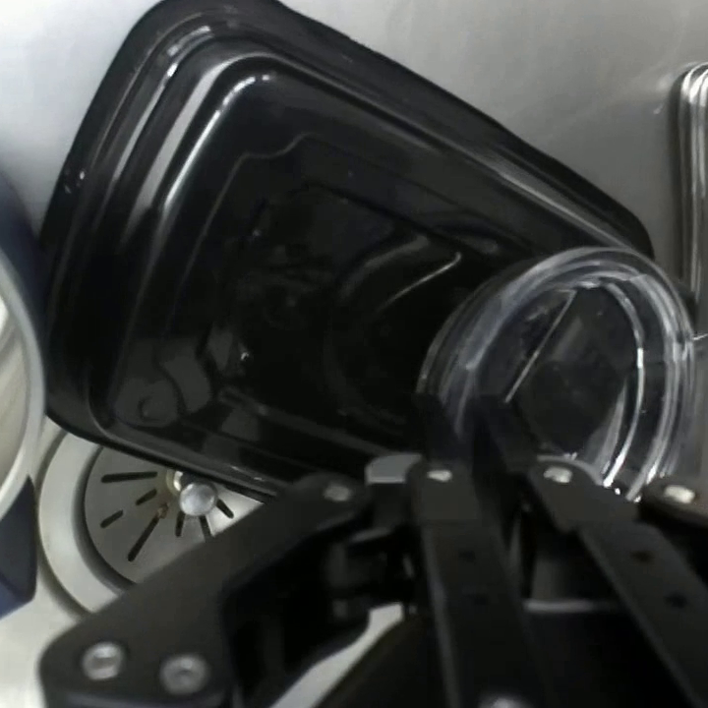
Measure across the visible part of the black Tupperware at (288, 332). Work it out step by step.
True span ~ 13.6 cm
Edges: (213, 475), (423, 80)
Span in the image = sqrt((423 - 213)**2 + (475 - 80)**2) = 447 px
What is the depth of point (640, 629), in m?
0.084
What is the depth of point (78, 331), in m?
0.187
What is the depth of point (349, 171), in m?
0.189
